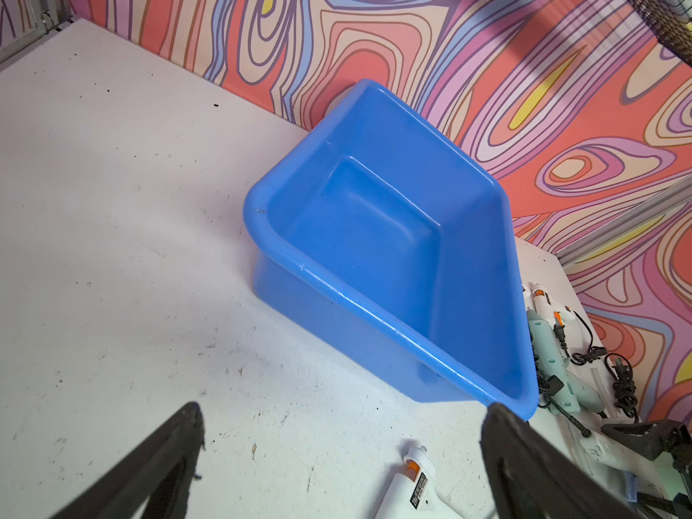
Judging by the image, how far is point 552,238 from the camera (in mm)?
820

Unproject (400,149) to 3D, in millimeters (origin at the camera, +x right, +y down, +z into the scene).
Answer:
(95, -180, 507)

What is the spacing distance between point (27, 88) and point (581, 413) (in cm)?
87.5

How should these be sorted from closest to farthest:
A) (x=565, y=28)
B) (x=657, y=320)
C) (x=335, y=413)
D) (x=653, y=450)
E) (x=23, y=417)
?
(x=23, y=417), (x=335, y=413), (x=653, y=450), (x=565, y=28), (x=657, y=320)

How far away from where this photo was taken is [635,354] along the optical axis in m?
0.69

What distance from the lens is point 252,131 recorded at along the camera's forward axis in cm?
44.8

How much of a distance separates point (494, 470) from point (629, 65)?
714 millimetres

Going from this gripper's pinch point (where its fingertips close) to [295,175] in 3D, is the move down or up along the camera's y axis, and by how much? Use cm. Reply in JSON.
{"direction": "up", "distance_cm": 12.1}

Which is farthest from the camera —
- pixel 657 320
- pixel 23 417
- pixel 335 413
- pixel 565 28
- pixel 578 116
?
pixel 657 320

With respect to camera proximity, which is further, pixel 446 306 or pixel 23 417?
pixel 446 306

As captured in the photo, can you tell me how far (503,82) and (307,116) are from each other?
0.36 m

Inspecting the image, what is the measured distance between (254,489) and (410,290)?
29.6cm

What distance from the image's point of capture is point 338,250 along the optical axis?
40.5cm

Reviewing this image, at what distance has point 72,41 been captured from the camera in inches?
14.28

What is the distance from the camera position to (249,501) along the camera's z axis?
0.752ft

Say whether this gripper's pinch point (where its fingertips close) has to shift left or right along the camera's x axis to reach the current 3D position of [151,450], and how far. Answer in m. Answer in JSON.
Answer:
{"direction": "left", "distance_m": 0.047}

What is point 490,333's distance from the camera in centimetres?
32.6

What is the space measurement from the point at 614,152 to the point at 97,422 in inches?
36.33

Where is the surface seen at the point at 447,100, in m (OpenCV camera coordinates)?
(0.188, -0.277, 0.538)

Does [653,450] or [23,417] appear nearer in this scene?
[23,417]

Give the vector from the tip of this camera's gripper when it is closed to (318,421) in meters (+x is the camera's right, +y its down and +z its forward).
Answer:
(-0.025, 0.099, 0.189)

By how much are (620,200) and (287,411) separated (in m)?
0.90

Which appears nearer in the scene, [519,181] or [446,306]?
[446,306]

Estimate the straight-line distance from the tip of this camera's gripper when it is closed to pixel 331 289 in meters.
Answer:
0.12

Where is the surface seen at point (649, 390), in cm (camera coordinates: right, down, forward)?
(66.8, 27.0, 65.1)

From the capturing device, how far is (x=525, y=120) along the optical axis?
0.57m

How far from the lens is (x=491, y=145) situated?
0.61 metres
